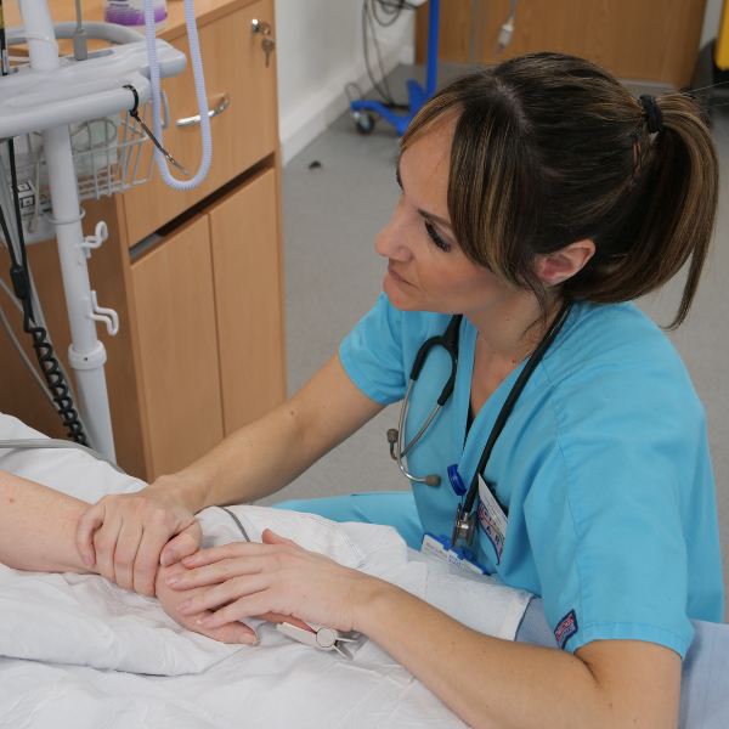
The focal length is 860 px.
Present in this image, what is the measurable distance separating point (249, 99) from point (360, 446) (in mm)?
1007

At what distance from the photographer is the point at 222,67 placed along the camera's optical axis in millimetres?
1691

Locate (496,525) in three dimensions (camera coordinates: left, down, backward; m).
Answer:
(-0.18, 0.22, -1.16)

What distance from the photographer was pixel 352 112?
4.23 meters

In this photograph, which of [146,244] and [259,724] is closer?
[259,724]

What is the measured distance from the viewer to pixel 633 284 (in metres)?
1.09

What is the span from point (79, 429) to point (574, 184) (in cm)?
92

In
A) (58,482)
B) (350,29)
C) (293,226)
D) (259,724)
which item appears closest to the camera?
(259,724)

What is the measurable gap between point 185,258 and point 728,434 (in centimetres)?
161

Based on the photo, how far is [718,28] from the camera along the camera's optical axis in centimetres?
444

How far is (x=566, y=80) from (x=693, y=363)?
1980 millimetres

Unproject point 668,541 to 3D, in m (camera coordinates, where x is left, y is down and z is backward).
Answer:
(-0.32, 0.19, -0.90)

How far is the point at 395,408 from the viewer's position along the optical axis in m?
2.55

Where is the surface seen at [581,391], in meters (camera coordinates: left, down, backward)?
(-0.26, 0.03, -1.03)

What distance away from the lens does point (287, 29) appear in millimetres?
3635

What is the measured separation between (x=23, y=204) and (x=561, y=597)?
93cm

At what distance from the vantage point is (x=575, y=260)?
3.38 feet

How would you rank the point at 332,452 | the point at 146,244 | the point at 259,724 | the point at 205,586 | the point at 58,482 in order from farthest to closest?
the point at 332,452 → the point at 146,244 → the point at 58,482 → the point at 205,586 → the point at 259,724

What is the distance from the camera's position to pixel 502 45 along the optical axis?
14.9 ft

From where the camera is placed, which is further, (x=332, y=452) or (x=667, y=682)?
(x=332, y=452)

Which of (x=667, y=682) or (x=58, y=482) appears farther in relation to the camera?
(x=58, y=482)

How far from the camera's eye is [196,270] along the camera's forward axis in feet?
6.00

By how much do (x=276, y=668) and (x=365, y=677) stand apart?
0.32ft
